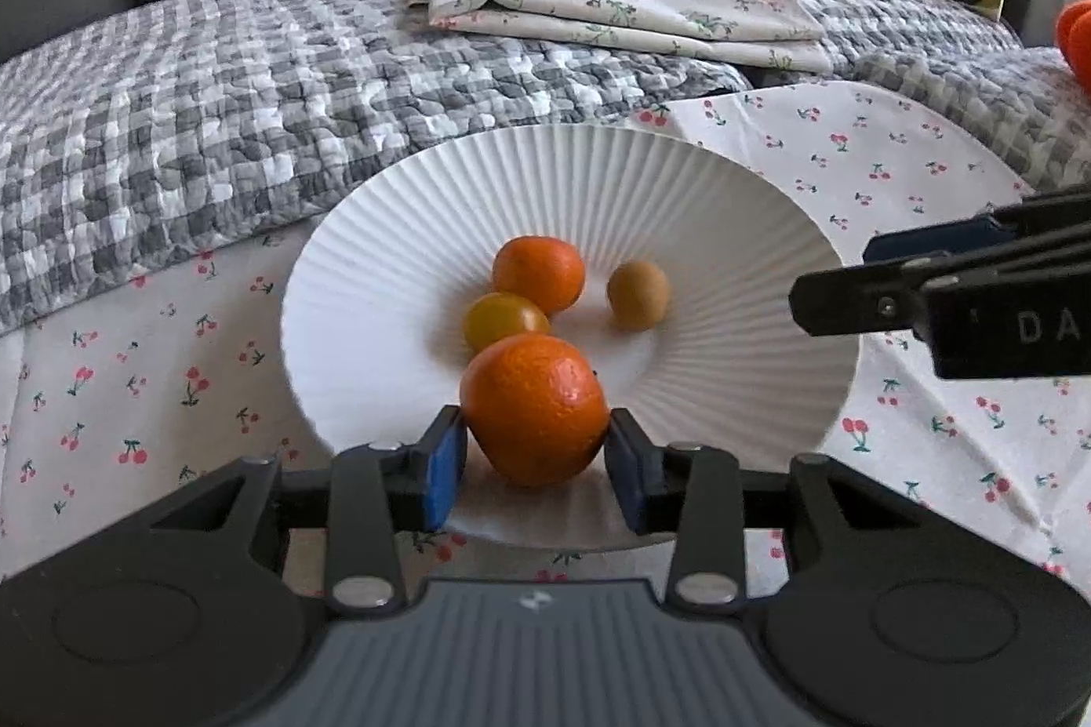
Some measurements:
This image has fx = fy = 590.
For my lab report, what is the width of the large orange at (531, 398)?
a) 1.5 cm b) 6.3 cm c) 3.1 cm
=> c
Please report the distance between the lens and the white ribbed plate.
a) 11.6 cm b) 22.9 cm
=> b
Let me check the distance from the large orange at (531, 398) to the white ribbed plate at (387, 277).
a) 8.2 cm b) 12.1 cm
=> b
